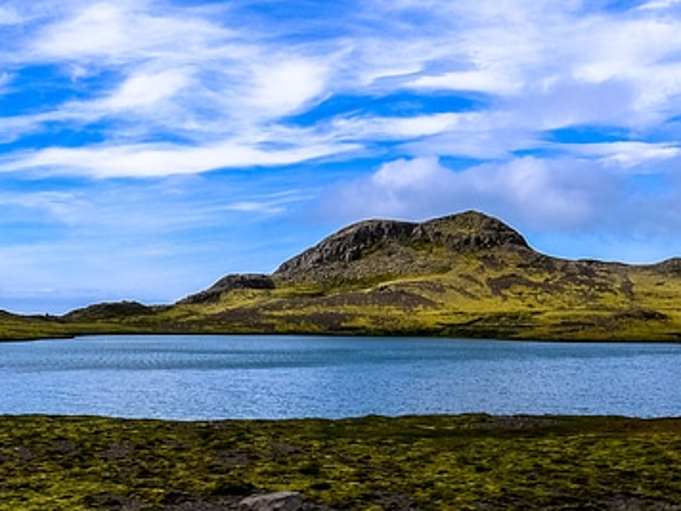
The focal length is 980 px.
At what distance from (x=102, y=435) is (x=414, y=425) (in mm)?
25567

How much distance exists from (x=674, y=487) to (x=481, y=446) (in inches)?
689

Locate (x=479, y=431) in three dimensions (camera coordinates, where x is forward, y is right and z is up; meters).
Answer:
(77.33, 10.65, -13.85)

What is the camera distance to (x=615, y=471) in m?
56.2

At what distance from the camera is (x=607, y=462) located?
5977cm

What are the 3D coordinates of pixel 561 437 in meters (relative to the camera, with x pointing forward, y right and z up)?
(72.24, 15.83, -13.29)

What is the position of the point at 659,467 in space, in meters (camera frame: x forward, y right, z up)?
(57.20, 18.00, -12.20)

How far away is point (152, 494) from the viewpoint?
47949 mm

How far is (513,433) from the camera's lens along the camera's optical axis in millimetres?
76090

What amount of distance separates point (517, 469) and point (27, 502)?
2734cm

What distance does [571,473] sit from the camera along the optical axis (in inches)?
2186

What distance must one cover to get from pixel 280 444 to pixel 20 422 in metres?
22.6

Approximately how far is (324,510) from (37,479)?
56.9ft

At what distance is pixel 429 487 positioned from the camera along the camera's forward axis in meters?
51.3

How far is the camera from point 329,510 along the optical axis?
4476 cm

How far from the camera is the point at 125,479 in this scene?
5264cm

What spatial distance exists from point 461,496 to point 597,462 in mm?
14570

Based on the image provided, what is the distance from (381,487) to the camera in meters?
50.7
